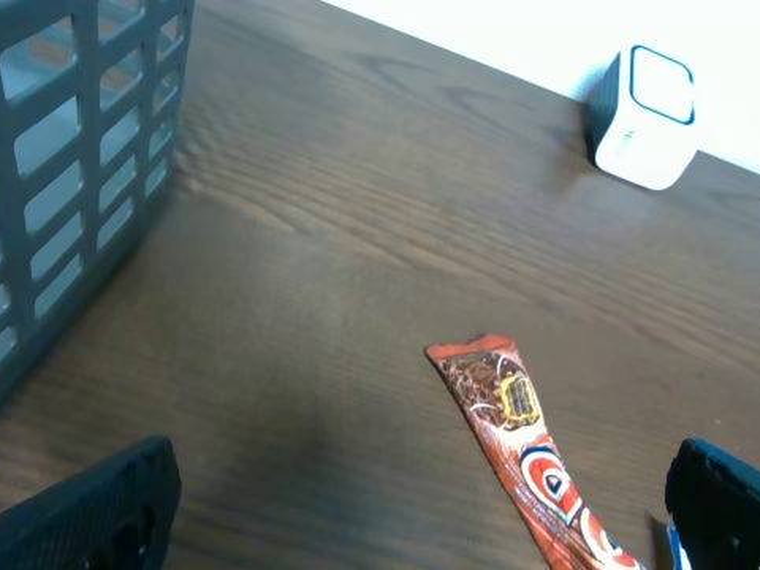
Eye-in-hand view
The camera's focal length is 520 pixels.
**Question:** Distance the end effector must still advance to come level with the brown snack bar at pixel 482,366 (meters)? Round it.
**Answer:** Approx. 0.15 m.

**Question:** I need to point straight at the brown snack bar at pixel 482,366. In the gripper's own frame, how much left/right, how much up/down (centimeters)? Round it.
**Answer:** The gripper should go 3 cm right and 8 cm down.

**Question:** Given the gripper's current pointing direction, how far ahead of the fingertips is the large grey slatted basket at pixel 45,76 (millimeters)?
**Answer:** Something like 71 mm.

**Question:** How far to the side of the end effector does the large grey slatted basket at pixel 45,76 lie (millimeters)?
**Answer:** That's 96 mm left.

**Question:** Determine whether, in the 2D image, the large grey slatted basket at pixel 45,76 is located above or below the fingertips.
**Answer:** In the 2D image, the large grey slatted basket at pixel 45,76 is above the fingertips.

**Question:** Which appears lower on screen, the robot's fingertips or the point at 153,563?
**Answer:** In the image, the point at 153,563 appears lower than the robot's fingertips.

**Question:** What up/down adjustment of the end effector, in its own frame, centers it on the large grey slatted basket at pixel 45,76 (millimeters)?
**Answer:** Go 63 mm up.

